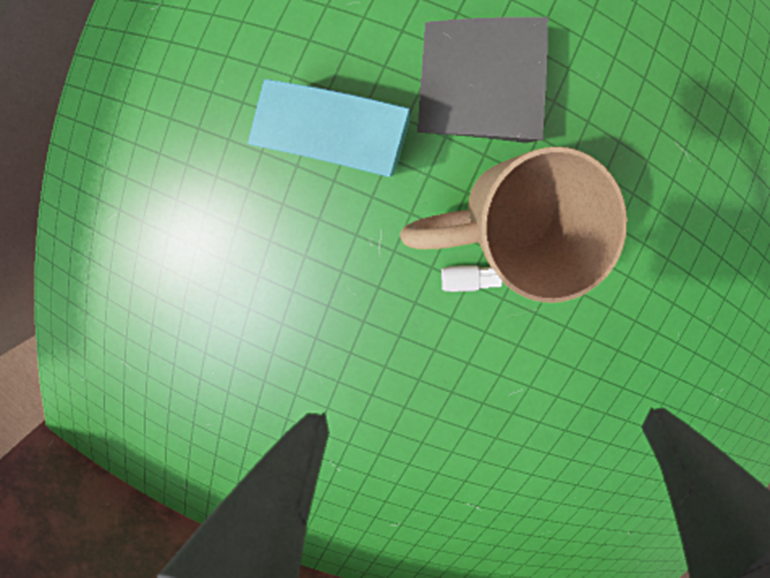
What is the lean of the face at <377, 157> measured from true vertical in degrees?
90°
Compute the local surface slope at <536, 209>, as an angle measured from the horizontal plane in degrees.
0°
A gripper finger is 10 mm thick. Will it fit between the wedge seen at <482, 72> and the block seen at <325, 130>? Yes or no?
No
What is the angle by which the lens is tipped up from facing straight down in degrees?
18°
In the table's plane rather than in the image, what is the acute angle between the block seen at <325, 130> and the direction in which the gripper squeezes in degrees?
15°
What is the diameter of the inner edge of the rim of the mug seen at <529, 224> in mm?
67 mm
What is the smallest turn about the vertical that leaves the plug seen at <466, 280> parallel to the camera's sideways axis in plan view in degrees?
4°
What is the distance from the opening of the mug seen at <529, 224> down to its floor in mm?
86 mm
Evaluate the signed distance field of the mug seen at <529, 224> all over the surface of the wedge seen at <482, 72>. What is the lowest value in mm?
11 mm
